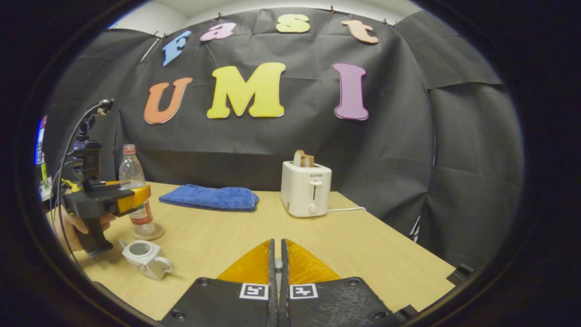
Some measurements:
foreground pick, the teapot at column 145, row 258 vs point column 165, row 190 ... the teapot at column 145, row 258
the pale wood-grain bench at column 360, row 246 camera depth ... 0.299m
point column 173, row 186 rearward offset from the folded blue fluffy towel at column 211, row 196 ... 0.149m
